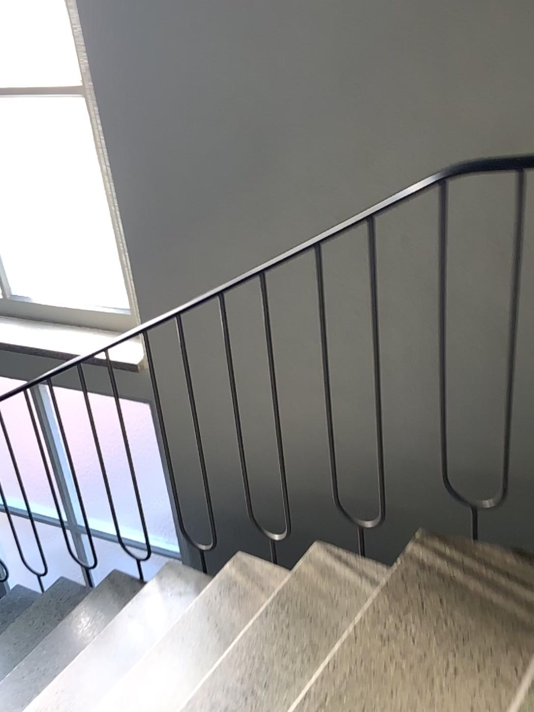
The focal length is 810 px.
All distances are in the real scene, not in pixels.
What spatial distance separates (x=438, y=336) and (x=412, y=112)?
24.2 inches

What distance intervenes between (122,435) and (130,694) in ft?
3.32

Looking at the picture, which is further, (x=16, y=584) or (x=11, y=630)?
(x=16, y=584)

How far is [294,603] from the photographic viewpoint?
206cm

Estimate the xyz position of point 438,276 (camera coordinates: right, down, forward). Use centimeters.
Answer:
(46, -21, 216)

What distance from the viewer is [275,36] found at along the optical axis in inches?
80.2

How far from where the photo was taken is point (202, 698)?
184 cm

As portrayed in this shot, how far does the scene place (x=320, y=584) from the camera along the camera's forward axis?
6.87ft

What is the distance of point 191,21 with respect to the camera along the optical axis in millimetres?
2113

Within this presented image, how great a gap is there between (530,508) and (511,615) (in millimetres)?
718

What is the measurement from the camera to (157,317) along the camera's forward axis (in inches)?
99.4

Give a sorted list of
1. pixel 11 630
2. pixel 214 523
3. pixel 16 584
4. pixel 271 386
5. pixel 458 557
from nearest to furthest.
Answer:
pixel 458 557 → pixel 271 386 → pixel 214 523 → pixel 11 630 → pixel 16 584

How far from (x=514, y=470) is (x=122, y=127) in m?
1.52

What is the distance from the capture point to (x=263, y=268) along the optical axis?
2399 millimetres

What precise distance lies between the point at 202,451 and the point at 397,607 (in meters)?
1.16

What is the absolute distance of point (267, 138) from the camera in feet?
7.19

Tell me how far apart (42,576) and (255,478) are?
141cm

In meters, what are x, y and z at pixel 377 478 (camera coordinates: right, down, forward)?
(0.28, 0.31, 2.07)

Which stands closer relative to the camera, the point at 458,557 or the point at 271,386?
the point at 458,557

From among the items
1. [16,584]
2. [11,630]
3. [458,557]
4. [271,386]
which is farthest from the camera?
[16,584]

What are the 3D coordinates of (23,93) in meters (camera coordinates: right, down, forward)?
(-0.84, -0.91, 2.78)

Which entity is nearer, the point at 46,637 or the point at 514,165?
the point at 514,165

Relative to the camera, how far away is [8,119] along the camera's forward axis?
2.88m
